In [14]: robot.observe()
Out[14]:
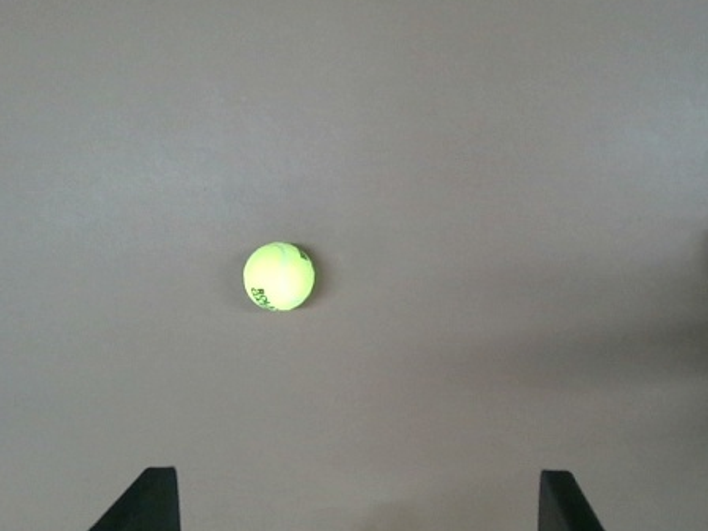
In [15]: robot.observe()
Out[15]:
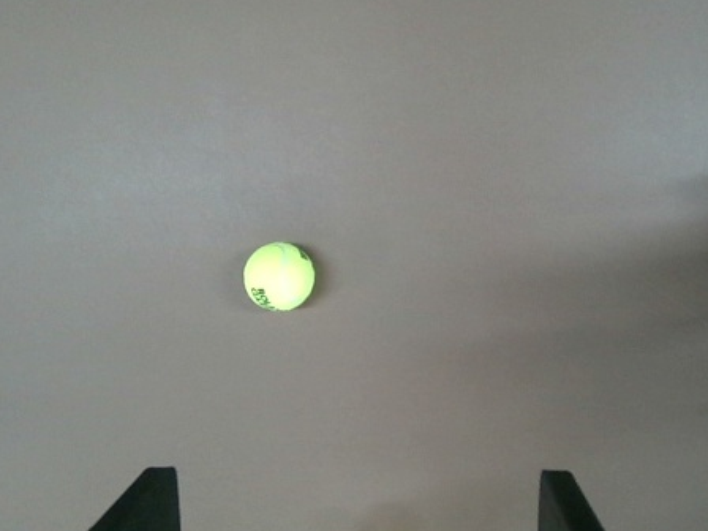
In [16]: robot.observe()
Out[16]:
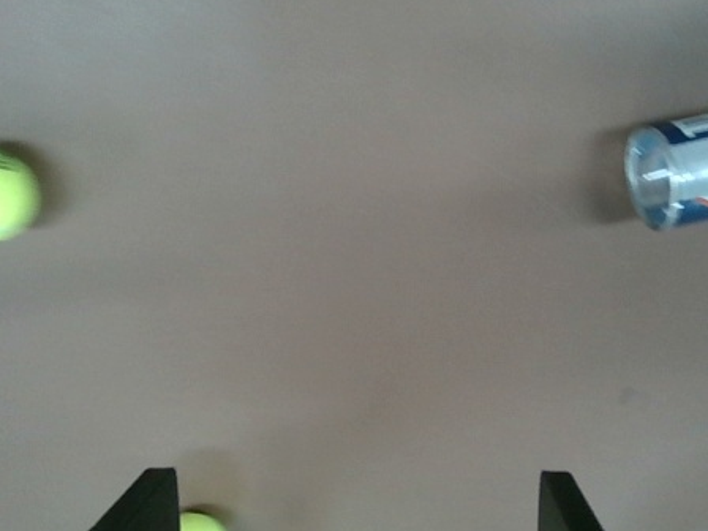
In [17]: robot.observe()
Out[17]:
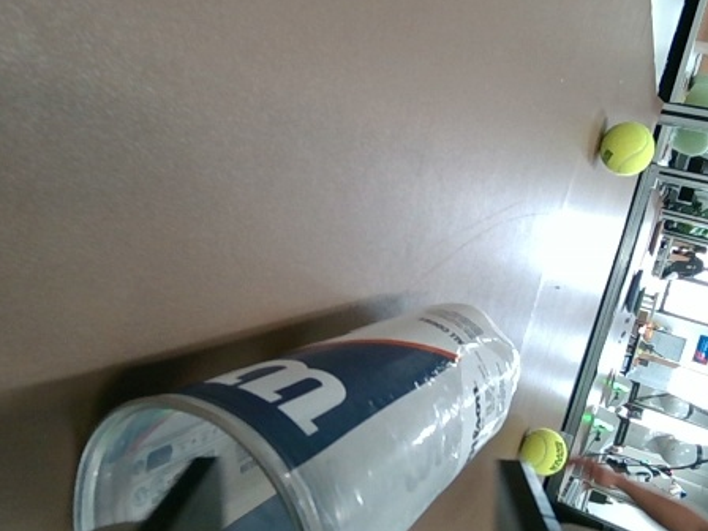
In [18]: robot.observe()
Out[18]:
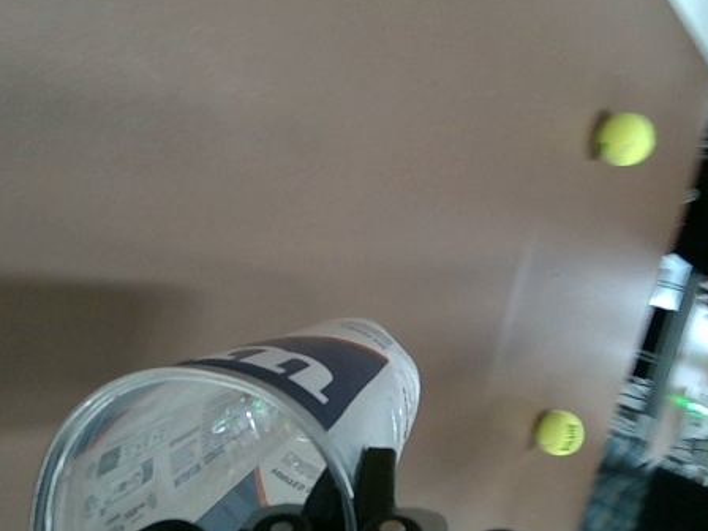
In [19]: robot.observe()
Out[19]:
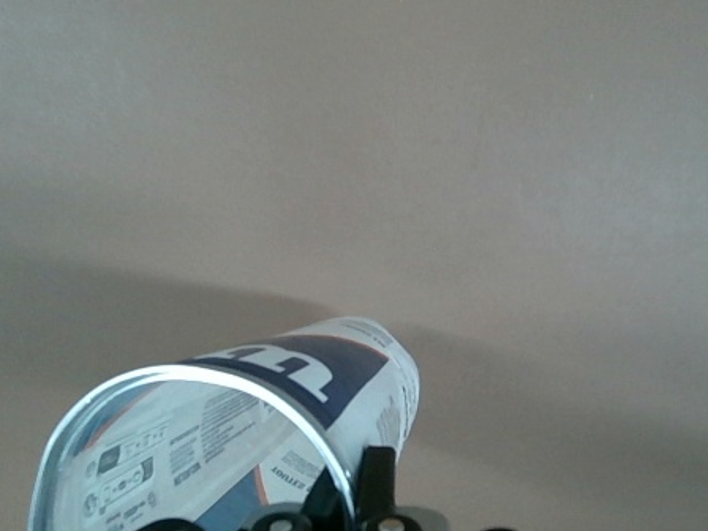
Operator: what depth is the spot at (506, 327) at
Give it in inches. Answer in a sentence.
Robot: From where the picture was taken, the spot at (506, 327) is about 15.6 in away.
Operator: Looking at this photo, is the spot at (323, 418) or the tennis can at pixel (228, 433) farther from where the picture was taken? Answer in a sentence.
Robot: From the camera's viewpoint, the farther of the spot at (323, 418) and the tennis can at pixel (228, 433) is the tennis can at pixel (228, 433).
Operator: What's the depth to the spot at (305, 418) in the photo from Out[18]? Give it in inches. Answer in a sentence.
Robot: The distance from the camera to the spot at (305, 418) in the photo from Out[18] is 5.4 in.
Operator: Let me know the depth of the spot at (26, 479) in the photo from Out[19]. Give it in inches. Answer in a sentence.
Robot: As far as I can tell, the spot at (26, 479) in the photo from Out[19] is 16.0 in from the camera.
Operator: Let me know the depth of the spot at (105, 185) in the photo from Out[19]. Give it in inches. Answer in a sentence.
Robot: From where the picture was taken, the spot at (105, 185) in the photo from Out[19] is about 15.2 in away.
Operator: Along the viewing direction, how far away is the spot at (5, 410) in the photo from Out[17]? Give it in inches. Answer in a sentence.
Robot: Measured from the camera, the spot at (5, 410) in the photo from Out[17] is 5.7 in away.
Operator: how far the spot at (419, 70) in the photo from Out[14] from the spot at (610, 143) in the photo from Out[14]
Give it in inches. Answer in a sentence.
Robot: Between the spot at (419, 70) in the photo from Out[14] and the spot at (610, 143) in the photo from Out[14], the distance is 8.3 in.
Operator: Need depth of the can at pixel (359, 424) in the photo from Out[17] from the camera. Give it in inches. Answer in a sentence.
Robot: The can at pixel (359, 424) in the photo from Out[17] is at a depth of 6.9 in.
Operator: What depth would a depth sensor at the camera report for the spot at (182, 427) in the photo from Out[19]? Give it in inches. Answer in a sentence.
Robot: The spot at (182, 427) in the photo from Out[19] appears at a camera distance of 8.0 in.
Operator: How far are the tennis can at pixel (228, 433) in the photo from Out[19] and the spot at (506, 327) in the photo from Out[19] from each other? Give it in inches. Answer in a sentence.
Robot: Taking depth into account, the tennis can at pixel (228, 433) in the photo from Out[19] and the spot at (506, 327) in the photo from Out[19] are 8.8 in apart.
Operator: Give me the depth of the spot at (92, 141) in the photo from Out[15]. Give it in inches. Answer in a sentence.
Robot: The depth of the spot at (92, 141) in the photo from Out[15] is 25.5 in.
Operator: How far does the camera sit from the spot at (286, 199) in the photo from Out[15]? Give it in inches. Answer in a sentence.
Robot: The spot at (286, 199) in the photo from Out[15] lies at roughly 25.3 in from the camera.
